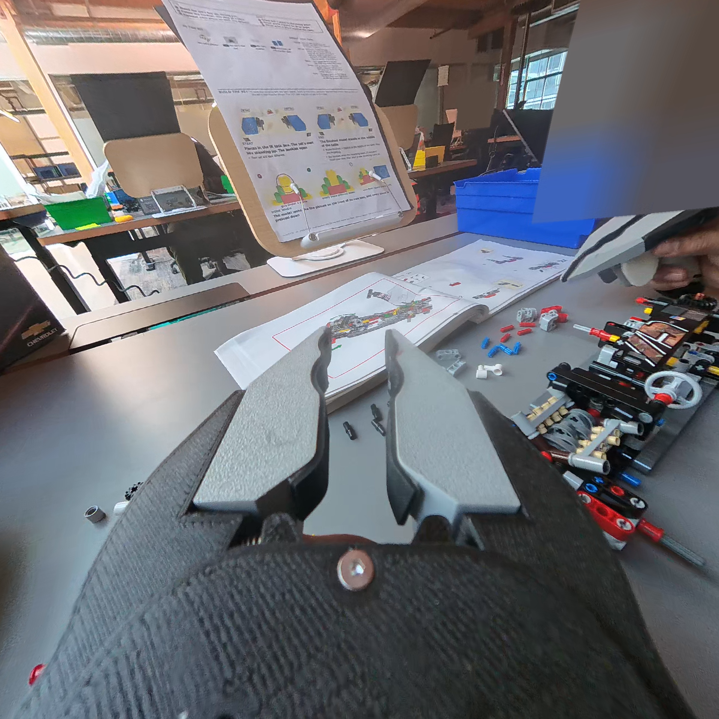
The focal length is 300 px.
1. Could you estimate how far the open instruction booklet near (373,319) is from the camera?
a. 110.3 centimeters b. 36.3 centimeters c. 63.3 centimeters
b
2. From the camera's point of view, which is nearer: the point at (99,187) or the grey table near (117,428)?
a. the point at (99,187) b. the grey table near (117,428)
b
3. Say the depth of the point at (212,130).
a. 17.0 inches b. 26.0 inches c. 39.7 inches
a
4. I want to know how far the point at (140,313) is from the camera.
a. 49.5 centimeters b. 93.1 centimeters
a
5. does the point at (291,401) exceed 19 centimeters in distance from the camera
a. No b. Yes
a
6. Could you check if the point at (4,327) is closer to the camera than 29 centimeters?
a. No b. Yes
a
